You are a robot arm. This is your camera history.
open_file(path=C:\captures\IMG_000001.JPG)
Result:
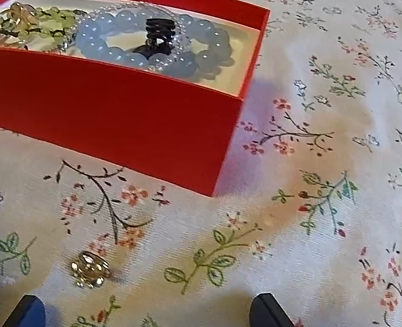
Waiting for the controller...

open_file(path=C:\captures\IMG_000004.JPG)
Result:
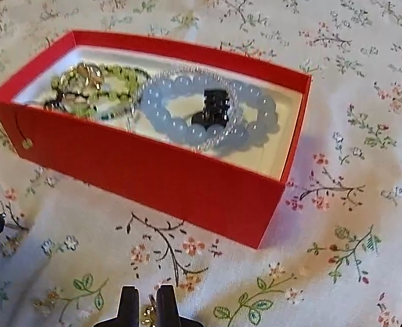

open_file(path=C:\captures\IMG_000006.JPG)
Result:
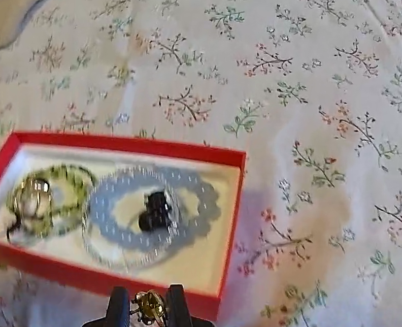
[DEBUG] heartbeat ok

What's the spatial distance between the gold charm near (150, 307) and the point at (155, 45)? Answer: The distance from the gold charm near (150, 307) to the point at (155, 45) is 11.6 in.
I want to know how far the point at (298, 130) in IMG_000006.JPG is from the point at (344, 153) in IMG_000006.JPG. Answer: The straight-line distance between the point at (298, 130) in IMG_000006.JPG and the point at (344, 153) in IMG_000006.JPG is 1.8 in.
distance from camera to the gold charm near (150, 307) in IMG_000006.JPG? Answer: The range from the camera to the gold charm near (150, 307) in IMG_000006.JPG is 4.4 in.
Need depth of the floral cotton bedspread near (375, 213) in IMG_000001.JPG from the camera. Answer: The depth of the floral cotton bedspread near (375, 213) in IMG_000001.JPG is 5.6 in.
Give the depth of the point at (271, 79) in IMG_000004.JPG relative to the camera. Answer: The point at (271, 79) in IMG_000004.JPG sits 7.5 in from the camera.
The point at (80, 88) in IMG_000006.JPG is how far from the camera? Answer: As far as I can tell, the point at (80, 88) in IMG_000006.JPG is 12.5 in from the camera.
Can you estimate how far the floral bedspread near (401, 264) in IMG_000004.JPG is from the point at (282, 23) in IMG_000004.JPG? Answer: The actual distance between the point at (282, 23) in IMG_000004.JPG and the floral bedspread near (401, 264) in IMG_000004.JPG is close to 10.7 in.
